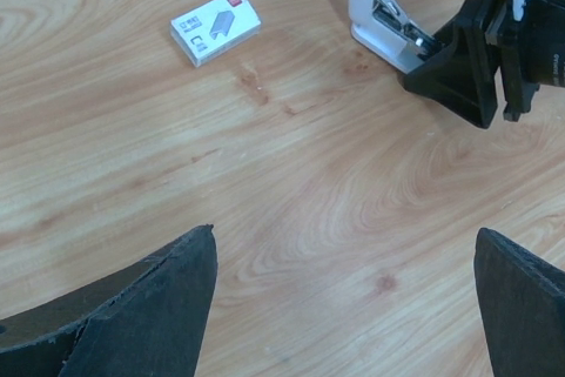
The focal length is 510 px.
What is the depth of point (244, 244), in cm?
33.3
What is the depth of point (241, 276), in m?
0.327
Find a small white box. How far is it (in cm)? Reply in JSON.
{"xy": [210, 28], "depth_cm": 33.8}
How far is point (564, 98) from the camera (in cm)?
48.0
